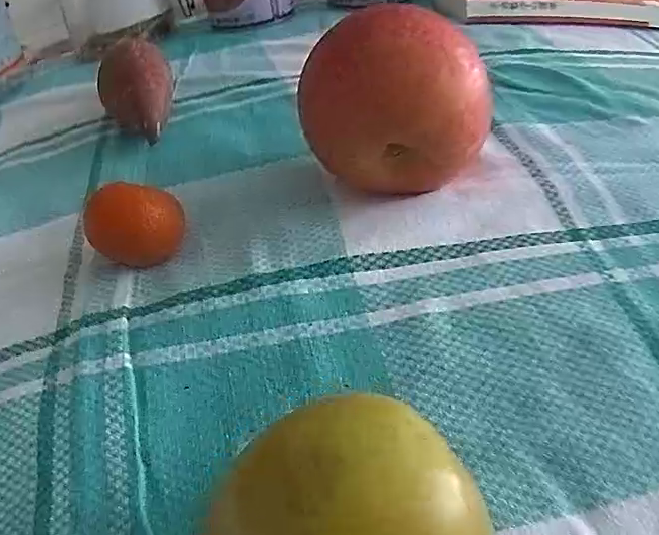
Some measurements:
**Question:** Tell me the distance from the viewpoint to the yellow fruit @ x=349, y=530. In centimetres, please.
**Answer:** 8.7 centimetres.

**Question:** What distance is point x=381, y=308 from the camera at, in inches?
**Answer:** 7.1 inches.

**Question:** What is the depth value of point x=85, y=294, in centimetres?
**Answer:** 20.4 centimetres.

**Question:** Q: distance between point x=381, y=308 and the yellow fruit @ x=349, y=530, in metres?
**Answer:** 0.099 metres.

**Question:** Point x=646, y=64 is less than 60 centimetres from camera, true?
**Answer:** Yes.

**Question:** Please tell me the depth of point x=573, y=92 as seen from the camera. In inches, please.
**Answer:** 11.5 inches.

